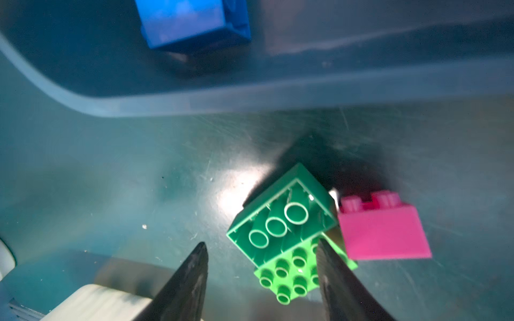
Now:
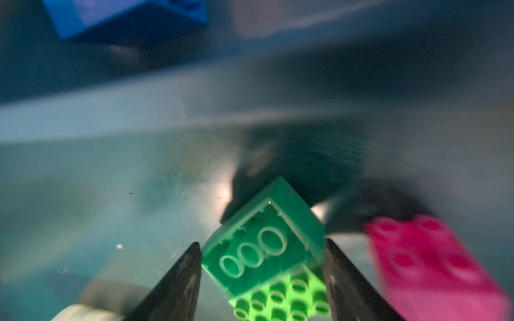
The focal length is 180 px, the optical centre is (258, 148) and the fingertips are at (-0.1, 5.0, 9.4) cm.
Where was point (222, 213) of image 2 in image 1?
[246, 196]
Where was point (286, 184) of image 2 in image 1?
[305, 168]
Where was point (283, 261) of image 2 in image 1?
[303, 232]
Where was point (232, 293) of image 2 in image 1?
[256, 264]
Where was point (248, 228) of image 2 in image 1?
[272, 206]
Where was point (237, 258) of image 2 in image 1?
[264, 231]
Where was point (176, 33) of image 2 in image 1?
[226, 45]
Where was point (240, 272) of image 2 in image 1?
[267, 242]
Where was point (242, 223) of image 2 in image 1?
[271, 201]
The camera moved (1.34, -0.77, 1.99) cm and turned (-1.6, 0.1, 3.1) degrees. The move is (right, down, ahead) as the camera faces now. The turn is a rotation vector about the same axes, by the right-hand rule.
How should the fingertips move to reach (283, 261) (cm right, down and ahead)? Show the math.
Same point in image 1: (303, 232)
Lens distortion: small
Without the rotation = (303, 232) rotated by (1.6, -0.1, -3.1) degrees = (306, 223)
Disparity in y = 223 - 261 = -38 px
Pixels from centre = 223 - 148 = 75 px
Depth = (focal length · move down - pixels from centre · move ahead) / disparity = (180 · (-0.77) - 75 · 1.99) / (-38) = (-138.6 - 149.25) / (-38) = -287.85 / (-38) = 7.6 cm
Right of the camera ≈ 1.1 cm
Down from the camera ≈ 4.5 cm
From the fingertips = (right, down, depth) - fingertips = (1.1, 4.5, 7.6) - (-0.1, 5.0, 9.4) = (1.2, -0.5, -1.8) cm
Would closing now pinch that exact spot? maybe
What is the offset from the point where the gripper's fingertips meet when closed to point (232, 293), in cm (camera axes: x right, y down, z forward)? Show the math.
Same point in image 1: (256, 264)
Lens distortion: small
Without the rotation = (256, 264) rotated by (1.6, -0.1, -3.1) degrees = (262, 257)
Disparity in y = 257 - 293 = -36 px
Pixels from centre = 257 - 148 = 109 px
Depth = (focal length · move down - pixels from centre · move ahead) / disparity = (180 · (-0.77) - 109 · 1.99) / (-36) = (-138.6 - 216.91) / (-36) = -355.51 / (-36) = 9.9 cm
Right of the camera ≈ -1.4 cm
Down from the camera ≈ 7.5 cm
From the fingertips = (right, down, depth) - fingertips = (-1.4, 7.5, 9.9) - (-0.1, 5.0, 9.4) = (-1.3, 2.5, 0.5) cm
Would closing now pinch that exact spot? no
